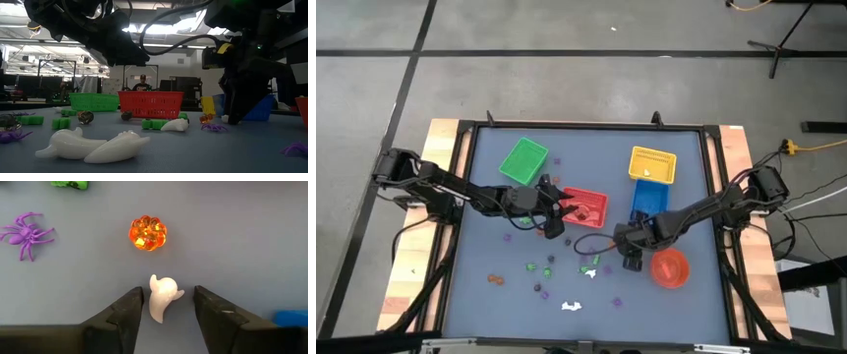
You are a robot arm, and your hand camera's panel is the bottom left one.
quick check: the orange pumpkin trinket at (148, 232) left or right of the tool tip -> left
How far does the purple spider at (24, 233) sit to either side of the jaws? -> left by 9.4 centimeters
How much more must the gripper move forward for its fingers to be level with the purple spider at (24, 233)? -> roughly 0.6 centimeters
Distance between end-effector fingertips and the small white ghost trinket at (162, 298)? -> roughly 1.4 centimeters
